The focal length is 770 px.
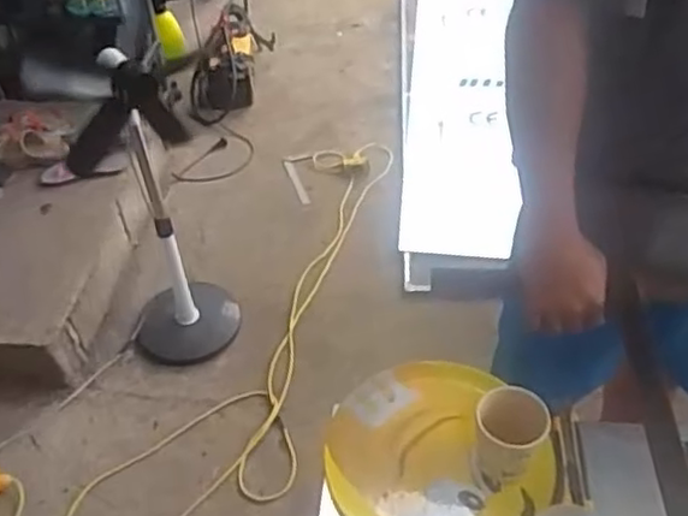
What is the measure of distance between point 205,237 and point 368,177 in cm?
55.0

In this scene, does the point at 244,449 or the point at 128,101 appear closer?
the point at 128,101

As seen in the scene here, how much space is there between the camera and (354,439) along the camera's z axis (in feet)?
2.968

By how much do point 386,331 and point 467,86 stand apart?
1.203 m

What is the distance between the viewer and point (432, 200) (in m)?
2.447

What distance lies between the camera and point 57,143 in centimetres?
243.1

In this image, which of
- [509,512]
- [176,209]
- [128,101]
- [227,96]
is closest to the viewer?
[509,512]

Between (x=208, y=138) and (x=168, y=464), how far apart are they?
1327mm

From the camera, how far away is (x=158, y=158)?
2.593m

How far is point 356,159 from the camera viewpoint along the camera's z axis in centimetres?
247.3

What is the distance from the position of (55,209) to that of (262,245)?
2.004ft

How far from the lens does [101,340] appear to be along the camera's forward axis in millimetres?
2012

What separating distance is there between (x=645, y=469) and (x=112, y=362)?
1446 mm

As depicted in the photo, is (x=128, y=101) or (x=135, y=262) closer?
(x=128, y=101)

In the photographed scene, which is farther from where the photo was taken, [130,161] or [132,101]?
[130,161]

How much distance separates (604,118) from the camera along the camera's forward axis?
33.27 inches

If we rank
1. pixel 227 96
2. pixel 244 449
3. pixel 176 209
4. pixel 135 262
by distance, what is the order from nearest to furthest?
pixel 244 449, pixel 135 262, pixel 176 209, pixel 227 96

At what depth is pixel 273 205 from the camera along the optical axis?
2.430 metres

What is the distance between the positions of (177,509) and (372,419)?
93.7 cm

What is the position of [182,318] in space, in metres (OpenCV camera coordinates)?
(-0.416, 0.154, 1.961)

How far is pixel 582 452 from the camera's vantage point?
0.856 m

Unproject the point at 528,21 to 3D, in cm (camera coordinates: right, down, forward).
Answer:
(19.8, -25.4, 82.6)

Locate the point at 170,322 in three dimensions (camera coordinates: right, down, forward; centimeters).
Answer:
(-48.0, 17.9, 210.7)
